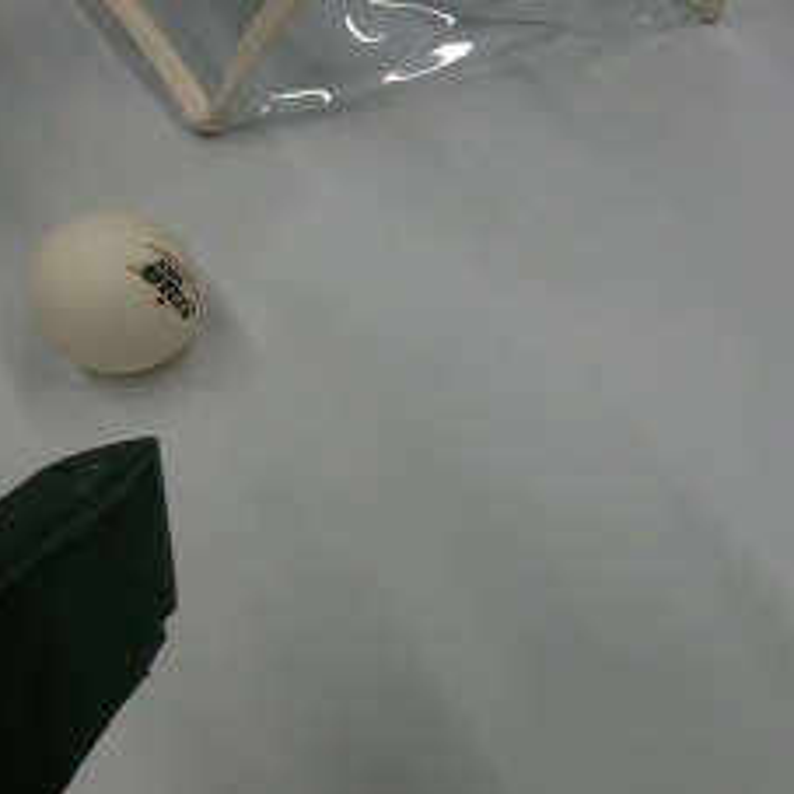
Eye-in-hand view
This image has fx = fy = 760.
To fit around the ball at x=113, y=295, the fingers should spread 3.5cm.
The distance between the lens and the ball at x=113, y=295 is 17.2cm.
